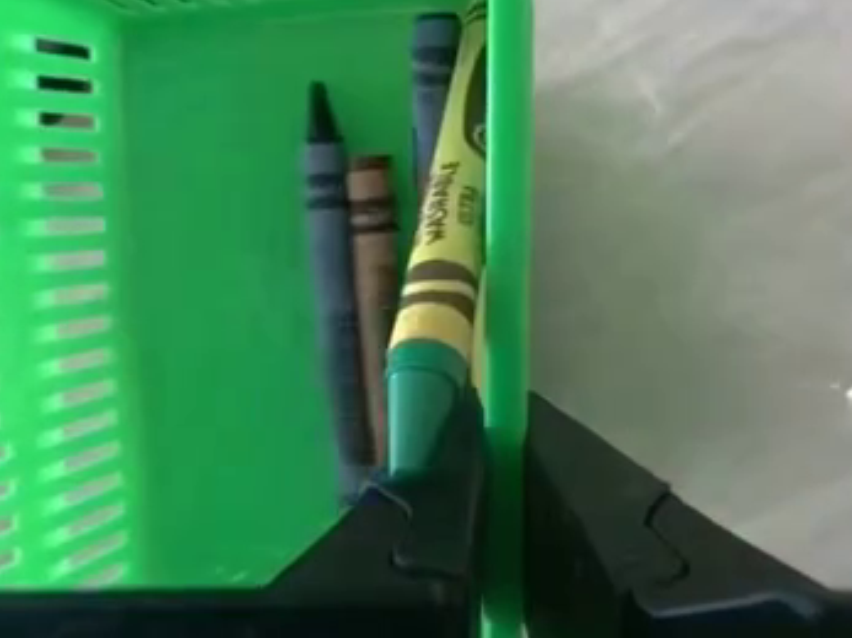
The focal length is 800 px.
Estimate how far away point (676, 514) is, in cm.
7.1
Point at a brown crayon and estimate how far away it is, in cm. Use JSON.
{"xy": [376, 263], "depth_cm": 16.0}
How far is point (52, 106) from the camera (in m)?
0.17
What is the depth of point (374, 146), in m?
0.17
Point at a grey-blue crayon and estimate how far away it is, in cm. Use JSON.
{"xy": [435, 33], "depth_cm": 14.5}
